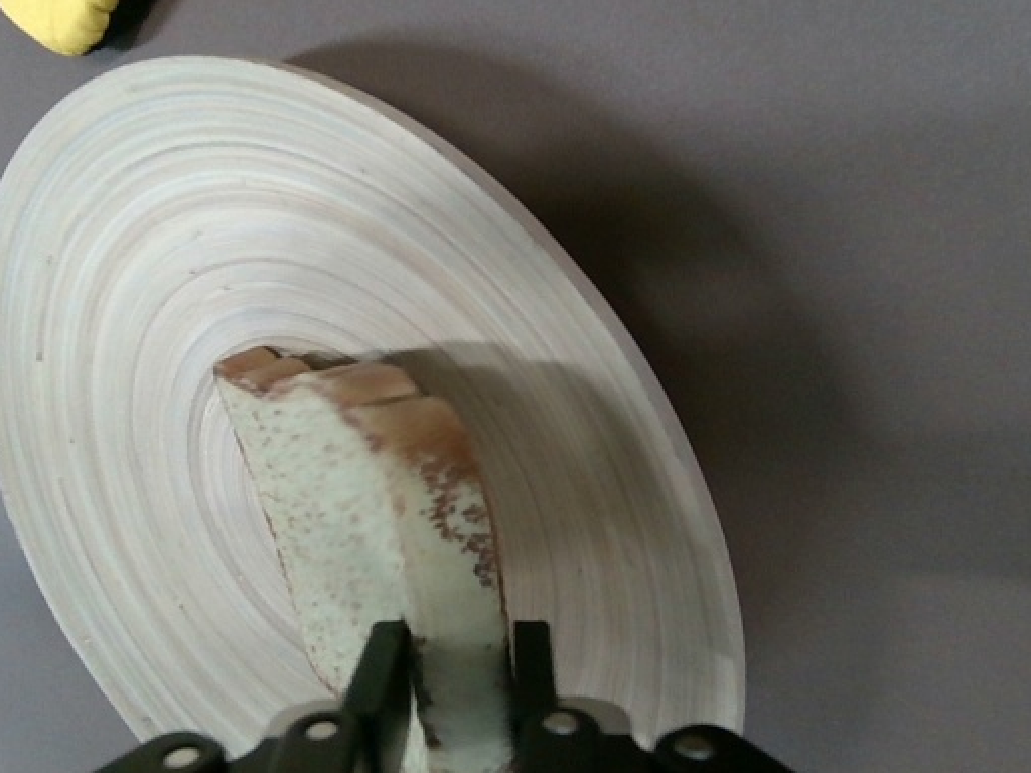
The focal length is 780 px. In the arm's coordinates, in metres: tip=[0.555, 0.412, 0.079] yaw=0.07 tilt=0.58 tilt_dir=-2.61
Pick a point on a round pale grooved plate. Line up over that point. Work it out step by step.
Round pale grooved plate: at (202, 208)
Going straight down, the gripper lands at: (565, 546)
Offset right in the picture ≈ -0.120 m
Offset up in the picture ≈ 0.081 m
Picture right, in the arm's axes = (cos(yaw), sin(yaw)) = (cos(0.07), sin(0.07)) = (0.998, 0.070)
Picture up, in the arm's axes = (-sin(yaw), cos(yaw)) = (-0.070, 0.998)
Move = offset right · picture right + offset up · picture up = -0.120 · (0.998, 0.070) + 0.081 · (-0.070, 0.998) = (-0.125, 0.072) m
Target = tip + move = (0.555, 0.412) + (-0.125, 0.072) = (0.430, 0.484) m
Length of the move = √((-0.125)² + 0.072²) = 0.144 m
Lined up before moving (within 0.02 m)? 0.144 ≥ 0.02, so no
